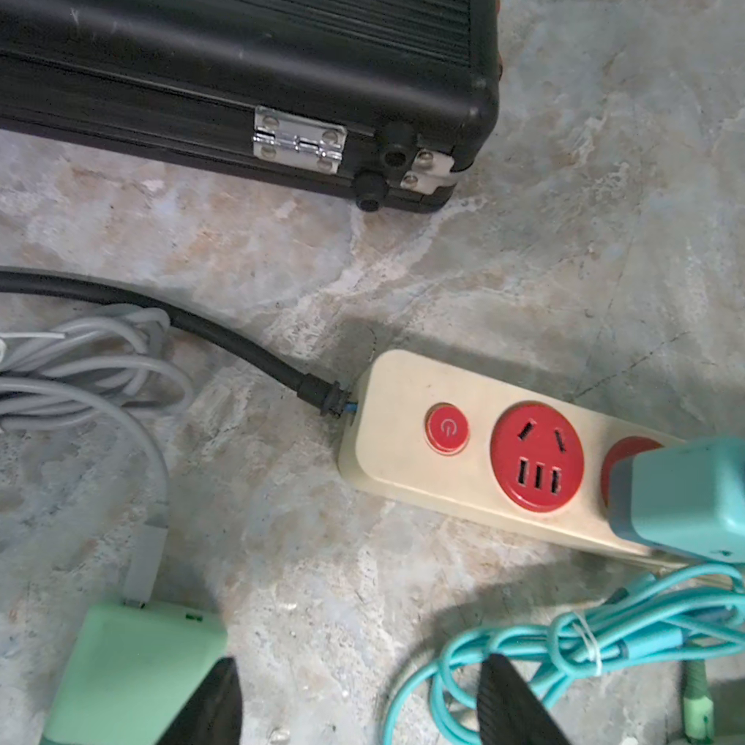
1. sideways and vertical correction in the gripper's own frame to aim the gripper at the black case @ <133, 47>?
Shift 7.1 centimeters left and 10.8 centimeters up.
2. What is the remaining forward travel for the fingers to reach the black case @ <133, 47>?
12.1 centimeters more.
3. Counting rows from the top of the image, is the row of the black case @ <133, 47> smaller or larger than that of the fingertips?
The row number is smaller for the black case @ <133, 47>.
